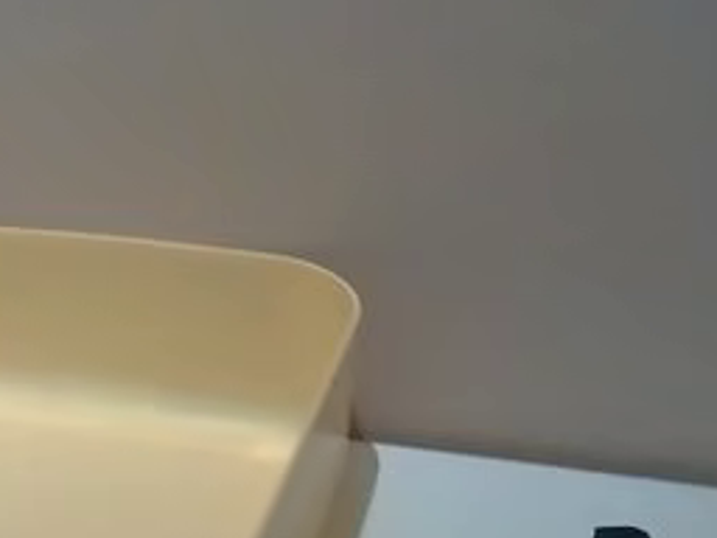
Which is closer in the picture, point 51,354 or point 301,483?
point 301,483

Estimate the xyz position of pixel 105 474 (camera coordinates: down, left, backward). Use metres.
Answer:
(0.083, 0.102, -0.438)

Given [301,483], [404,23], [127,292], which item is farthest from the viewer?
[127,292]

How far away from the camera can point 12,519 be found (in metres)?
0.413

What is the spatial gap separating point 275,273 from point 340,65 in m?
0.087

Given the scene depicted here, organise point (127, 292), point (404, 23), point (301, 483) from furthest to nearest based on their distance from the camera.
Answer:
point (127, 292) > point (404, 23) > point (301, 483)

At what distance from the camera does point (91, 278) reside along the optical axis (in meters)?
0.467

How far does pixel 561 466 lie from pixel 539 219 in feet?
0.367

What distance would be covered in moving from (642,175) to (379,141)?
9.8cm

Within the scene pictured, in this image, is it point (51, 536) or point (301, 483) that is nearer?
point (301, 483)

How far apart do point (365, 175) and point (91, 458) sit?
0.161 m

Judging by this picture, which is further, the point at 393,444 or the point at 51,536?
the point at 393,444

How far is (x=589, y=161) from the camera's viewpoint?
1.339ft

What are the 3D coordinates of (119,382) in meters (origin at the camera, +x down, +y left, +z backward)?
(0.050, 0.104, -0.477)

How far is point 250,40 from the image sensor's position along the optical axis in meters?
0.417

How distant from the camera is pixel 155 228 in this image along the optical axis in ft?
1.508

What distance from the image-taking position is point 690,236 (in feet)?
1.353

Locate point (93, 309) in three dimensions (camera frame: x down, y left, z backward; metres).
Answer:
(0.018, 0.113, -0.470)

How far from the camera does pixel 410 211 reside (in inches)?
17.05

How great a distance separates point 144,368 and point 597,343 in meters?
0.191

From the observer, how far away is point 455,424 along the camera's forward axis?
1.537 feet

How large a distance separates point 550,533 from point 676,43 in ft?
0.601

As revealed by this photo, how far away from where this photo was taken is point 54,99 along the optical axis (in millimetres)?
444
